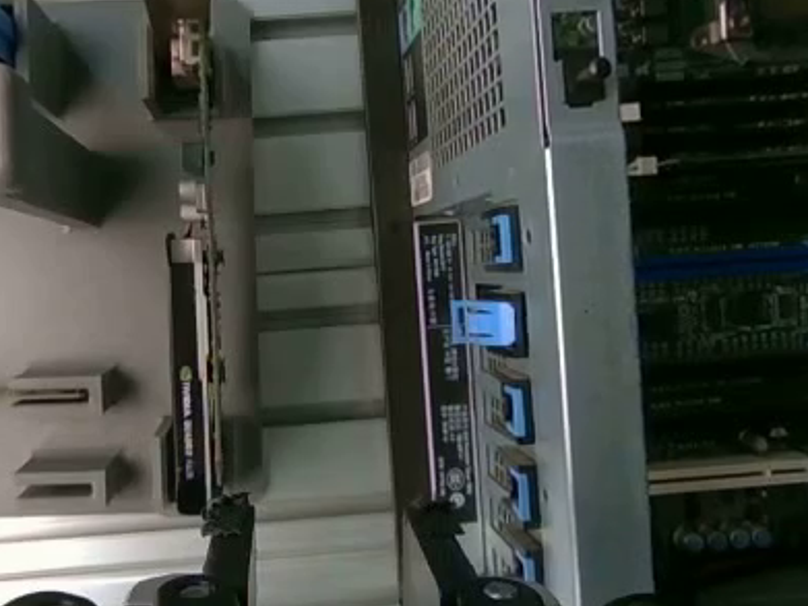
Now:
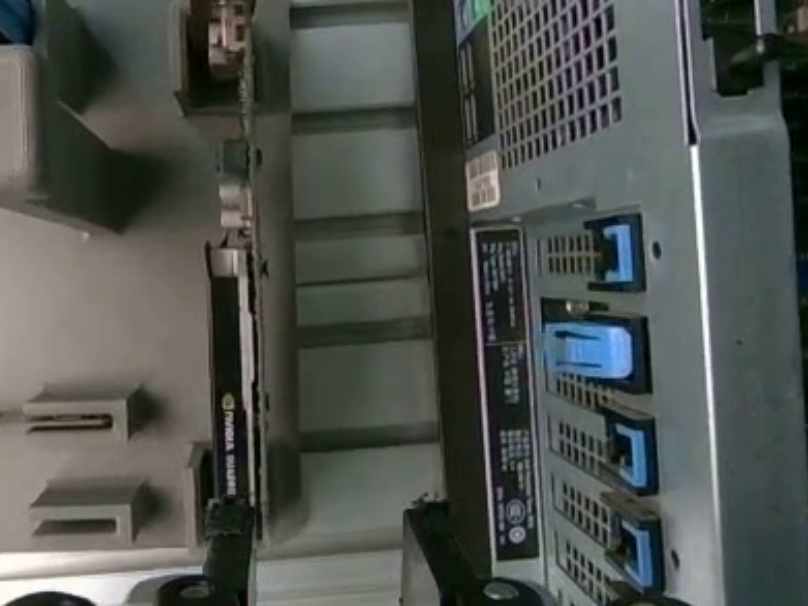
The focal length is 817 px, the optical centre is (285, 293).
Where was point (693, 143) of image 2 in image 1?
[547, 147]
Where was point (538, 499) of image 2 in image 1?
[476, 468]
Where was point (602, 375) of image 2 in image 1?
[494, 343]
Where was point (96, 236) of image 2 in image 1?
[75, 229]
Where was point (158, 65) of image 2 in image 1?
[131, 73]
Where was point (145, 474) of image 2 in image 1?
[120, 445]
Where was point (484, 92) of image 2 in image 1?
[421, 98]
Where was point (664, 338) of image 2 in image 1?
[536, 310]
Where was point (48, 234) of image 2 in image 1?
[32, 227]
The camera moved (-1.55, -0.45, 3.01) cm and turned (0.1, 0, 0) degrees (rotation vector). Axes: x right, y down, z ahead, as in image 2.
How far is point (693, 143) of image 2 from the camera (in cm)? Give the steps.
Same point in image 1: (547, 147)
Lens distortion: small
Corrected for the turn = (547, 147) rotated by (-0.1, 0, 0) degrees = (547, 148)
Shift in x = 547 - 693 = -146 px
Pixels from centre = 547 - 285 = 262 px
Depth = (focal length * move right - pixels from centre * move ahead) / shift = (817 * (-1.55) - 262 * 3.01) / (-146) = (-1266.35 - 788.62) / (-146) = -2054.97 / (-146) = 14.1 cm
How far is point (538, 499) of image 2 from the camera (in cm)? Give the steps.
Same point in image 1: (476, 468)
Lens distortion: small
Corrected for the turn = (476, 468) rotated by (-0.1, 0, 0) degrees = (476, 469)
Shift in x = 476 - 538 = -62 px
Pixels from centre = 476 - 285 = 191 px
Depth = (focal length * move right - pixels from centre * move ahead) / shift = (817 * (-1.55) - 191 * 3.01) / (-62) = (-1266.35 - 574.91) / (-62) = -1841.26 / (-62) = 29.7 cm
